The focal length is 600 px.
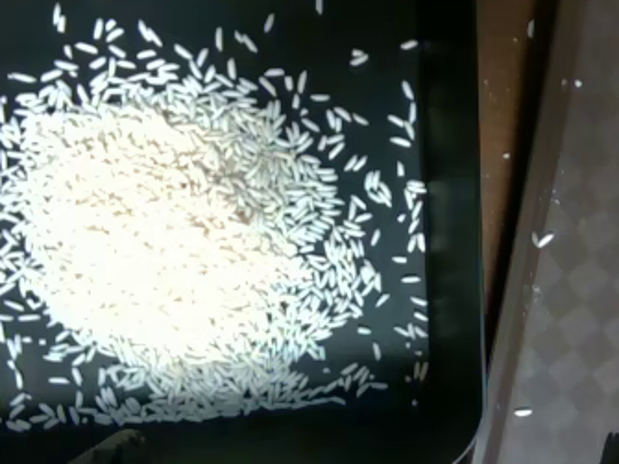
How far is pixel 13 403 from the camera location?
218 mm

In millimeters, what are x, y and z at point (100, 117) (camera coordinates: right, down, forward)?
(-67, -37, 204)

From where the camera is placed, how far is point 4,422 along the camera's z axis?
21.9cm

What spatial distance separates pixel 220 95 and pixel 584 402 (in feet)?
0.562

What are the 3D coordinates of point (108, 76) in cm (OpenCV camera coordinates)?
(-6.4, -5.0, 20.2)

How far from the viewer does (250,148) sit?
20.4cm

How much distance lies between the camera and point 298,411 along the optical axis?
21.6 cm

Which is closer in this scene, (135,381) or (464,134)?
(464,134)

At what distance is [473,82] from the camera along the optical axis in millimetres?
171

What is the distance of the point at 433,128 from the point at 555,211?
0.053 meters

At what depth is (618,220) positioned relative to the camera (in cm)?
20.5

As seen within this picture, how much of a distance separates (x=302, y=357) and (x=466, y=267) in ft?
0.221

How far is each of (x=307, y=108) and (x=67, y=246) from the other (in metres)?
0.092

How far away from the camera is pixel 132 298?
0.211 metres

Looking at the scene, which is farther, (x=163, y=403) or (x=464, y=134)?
(x=163, y=403)

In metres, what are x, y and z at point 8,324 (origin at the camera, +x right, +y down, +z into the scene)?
(-0.101, 0.032, 0.214)

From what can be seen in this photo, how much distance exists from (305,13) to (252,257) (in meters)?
0.082

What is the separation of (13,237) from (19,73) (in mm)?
53

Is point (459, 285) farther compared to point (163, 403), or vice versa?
point (163, 403)

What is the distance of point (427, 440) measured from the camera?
0.191m

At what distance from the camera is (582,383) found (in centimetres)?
21.3
